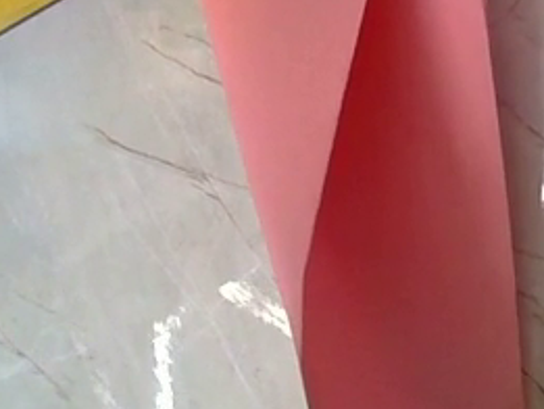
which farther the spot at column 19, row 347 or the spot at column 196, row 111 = the spot at column 19, row 347
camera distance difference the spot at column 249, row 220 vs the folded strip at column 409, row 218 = 0.9 in
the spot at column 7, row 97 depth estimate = 5.9 in
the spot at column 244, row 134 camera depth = 4.1 in
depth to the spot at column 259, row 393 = 4.8 in
